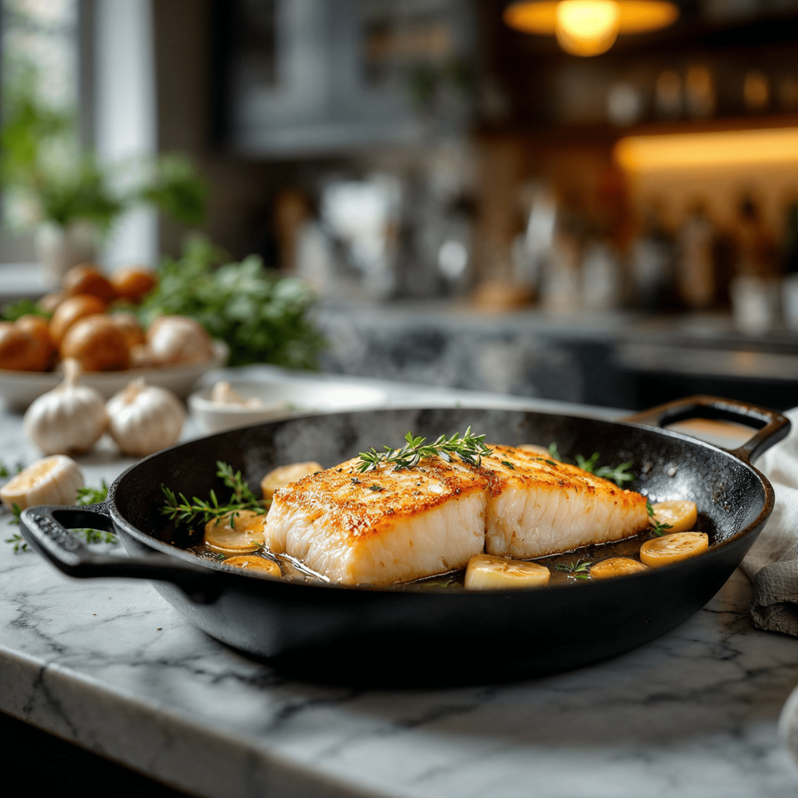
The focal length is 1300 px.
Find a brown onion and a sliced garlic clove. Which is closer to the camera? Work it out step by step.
Brown onion: pixel (97, 344), depth ~ 97.4 cm
Sliced garlic clove: pixel (503, 573), depth ~ 57.2 cm
Depths: 57.2 < 97.4
Closer: sliced garlic clove
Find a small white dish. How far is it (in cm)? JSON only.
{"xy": [280, 401], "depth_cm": 100.2}
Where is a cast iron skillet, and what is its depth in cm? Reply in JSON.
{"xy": [429, 614], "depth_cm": 50.4}
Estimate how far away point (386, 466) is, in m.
0.65
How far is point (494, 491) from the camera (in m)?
0.62
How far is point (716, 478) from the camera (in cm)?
66.4
